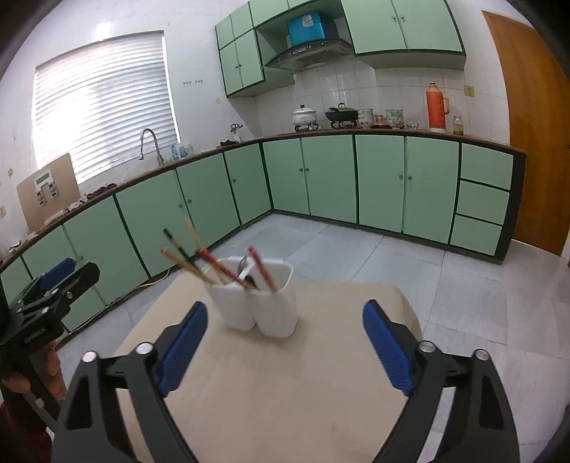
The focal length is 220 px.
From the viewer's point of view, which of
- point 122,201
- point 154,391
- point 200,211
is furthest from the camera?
point 200,211

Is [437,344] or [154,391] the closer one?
[154,391]

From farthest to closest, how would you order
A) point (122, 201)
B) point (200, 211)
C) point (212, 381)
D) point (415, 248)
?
point (200, 211) → point (415, 248) → point (122, 201) → point (212, 381)

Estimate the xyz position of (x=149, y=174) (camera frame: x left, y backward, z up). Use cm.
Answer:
(91.5, -122.1, 46.0)

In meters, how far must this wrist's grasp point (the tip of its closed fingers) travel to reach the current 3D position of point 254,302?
0.19

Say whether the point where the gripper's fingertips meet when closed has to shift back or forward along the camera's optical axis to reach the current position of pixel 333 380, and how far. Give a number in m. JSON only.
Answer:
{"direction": "forward", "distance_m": 0.140}

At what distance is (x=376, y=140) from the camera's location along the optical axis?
3.992 ft

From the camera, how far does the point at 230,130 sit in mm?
2158

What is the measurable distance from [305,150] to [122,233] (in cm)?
149.0

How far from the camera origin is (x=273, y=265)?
1.162 ft

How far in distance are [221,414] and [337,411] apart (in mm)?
166

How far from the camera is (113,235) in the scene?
3.696 feet

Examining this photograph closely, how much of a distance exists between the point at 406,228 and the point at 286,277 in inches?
52.72

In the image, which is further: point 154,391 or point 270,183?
point 270,183

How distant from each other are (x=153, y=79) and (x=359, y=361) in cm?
245.2

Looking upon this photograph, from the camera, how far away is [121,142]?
4.464ft

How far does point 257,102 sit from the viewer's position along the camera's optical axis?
90.47 inches

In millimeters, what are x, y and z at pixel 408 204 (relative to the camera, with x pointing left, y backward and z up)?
(-817, -1283, 250)

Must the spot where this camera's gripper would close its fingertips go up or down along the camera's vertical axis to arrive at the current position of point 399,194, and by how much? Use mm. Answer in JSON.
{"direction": "up", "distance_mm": 356}

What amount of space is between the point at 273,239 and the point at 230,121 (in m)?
1.47

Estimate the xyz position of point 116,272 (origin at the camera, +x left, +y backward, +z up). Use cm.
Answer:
(117.6, -118.2, -21.3)

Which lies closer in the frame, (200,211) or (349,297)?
(349,297)

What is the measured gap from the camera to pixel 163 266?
1.45m

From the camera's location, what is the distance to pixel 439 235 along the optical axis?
1207mm

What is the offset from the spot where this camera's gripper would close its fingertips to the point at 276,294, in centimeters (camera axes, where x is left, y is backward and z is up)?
(1.4, -16.6, -3.5)

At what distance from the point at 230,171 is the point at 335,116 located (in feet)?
3.17

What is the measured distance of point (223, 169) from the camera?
1.67 meters
